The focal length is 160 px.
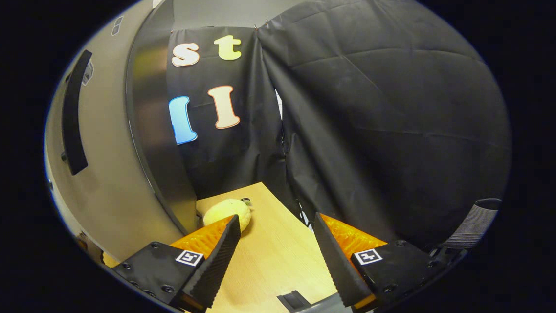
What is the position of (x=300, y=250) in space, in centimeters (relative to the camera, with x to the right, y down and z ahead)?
(6.8, 32.8, 39.5)

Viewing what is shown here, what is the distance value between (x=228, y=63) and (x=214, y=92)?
0.285 metres

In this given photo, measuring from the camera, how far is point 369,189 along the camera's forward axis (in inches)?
24.51

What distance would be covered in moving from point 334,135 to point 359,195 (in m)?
0.356

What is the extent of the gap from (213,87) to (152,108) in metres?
0.665

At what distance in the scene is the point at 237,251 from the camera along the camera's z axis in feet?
1.346

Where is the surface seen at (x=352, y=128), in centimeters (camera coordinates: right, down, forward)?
(32.1, -13.5, 60.9)

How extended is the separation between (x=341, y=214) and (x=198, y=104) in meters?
1.070

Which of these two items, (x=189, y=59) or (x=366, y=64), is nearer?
(x=366, y=64)

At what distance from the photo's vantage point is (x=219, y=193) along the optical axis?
3.186 feet

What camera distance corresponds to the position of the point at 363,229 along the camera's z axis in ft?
2.127

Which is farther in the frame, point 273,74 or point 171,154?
point 273,74

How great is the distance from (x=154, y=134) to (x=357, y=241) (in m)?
0.434

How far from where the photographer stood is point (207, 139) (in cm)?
86.4

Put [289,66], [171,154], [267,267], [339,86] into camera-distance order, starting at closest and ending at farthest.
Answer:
[267,267] < [171,154] < [339,86] < [289,66]

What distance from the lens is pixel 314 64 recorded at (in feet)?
2.069

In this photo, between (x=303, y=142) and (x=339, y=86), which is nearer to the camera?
(x=339, y=86)

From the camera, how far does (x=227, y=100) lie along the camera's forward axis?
35.94 inches

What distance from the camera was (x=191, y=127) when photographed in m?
0.784

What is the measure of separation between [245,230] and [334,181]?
491 millimetres

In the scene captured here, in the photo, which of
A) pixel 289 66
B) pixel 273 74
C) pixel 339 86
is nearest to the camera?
pixel 339 86

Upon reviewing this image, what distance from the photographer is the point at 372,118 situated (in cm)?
51.7

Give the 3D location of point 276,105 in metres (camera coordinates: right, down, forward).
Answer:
(-0.013, -0.386, 1.001)
